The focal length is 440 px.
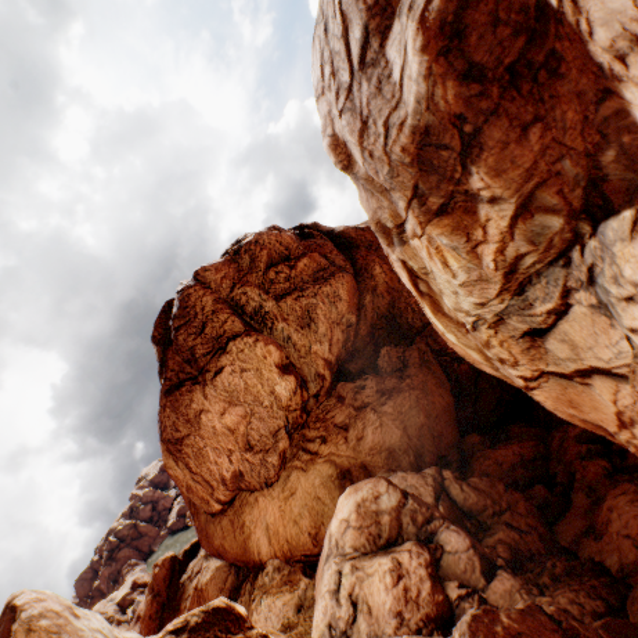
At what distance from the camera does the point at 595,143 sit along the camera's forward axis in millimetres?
7937

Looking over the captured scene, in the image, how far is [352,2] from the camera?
11.3 m

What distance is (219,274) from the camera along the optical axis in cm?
3173

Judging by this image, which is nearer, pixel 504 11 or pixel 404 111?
pixel 504 11

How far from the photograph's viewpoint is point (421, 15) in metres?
8.91

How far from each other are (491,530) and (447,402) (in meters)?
11.1

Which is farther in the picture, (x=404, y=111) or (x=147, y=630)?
(x=147, y=630)

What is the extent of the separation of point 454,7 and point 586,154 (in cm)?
362

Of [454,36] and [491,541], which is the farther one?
[491,541]

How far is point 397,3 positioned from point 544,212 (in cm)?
588

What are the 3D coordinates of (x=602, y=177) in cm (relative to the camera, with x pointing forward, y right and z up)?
(864, 524, 265)

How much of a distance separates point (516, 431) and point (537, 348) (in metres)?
29.4

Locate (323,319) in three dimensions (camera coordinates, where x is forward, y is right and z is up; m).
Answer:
(31.72, 0.19, 0.04)

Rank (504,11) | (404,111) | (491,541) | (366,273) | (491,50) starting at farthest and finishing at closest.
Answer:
(366,273), (491,541), (404,111), (491,50), (504,11)

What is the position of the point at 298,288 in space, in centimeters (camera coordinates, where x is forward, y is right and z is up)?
(3174, -159, 222)

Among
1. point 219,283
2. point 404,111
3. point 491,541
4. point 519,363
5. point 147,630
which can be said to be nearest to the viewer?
point 404,111

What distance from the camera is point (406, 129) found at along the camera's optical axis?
1098 centimetres

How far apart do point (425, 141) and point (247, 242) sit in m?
22.9

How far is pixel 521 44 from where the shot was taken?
789 cm

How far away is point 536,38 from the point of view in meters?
7.66

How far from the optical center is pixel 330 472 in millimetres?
33159

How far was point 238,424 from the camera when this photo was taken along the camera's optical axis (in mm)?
31169

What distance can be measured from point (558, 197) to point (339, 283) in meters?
22.5
